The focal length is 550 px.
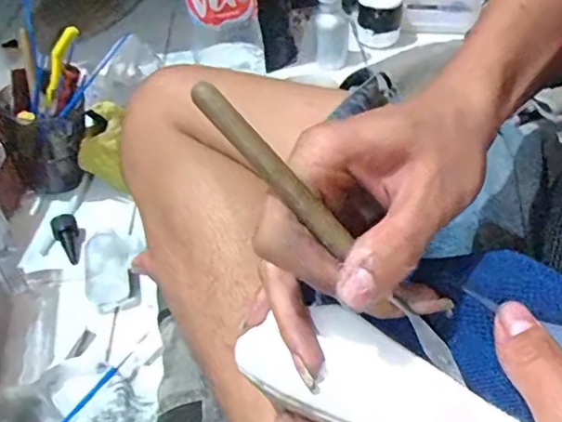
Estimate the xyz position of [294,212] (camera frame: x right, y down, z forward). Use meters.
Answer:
(0.005, 0.001, 0.210)

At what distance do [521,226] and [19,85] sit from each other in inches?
19.69

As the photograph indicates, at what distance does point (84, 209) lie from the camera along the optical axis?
61.2 cm

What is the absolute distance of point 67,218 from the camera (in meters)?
0.568

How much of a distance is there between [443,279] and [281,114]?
26.3 centimetres

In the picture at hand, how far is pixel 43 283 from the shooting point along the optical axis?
0.542m

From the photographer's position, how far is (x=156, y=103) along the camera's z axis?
466 mm

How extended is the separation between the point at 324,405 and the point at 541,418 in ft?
0.263

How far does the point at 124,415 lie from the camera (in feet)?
1.365

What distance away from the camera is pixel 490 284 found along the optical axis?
0.229 meters

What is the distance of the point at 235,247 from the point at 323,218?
0.165 meters

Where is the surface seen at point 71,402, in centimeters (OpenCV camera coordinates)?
(-17.1, 15.6, 45.1)

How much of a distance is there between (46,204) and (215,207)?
0.326 m

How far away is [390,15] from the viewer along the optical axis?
79.9 centimetres

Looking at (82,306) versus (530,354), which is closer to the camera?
(530,354)

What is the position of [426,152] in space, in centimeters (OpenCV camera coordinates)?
(5.9, -2.3, 22.2)

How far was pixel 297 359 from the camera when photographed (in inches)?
8.99

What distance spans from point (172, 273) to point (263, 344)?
14.8 centimetres

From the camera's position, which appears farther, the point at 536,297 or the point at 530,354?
the point at 536,297

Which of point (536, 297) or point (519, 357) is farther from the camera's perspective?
point (536, 297)

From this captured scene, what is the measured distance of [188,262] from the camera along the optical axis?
0.379m

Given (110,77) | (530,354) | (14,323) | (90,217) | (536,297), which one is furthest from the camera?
(110,77)

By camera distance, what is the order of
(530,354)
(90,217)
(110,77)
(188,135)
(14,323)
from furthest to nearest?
(110,77) → (90,217) → (14,323) → (188,135) → (530,354)
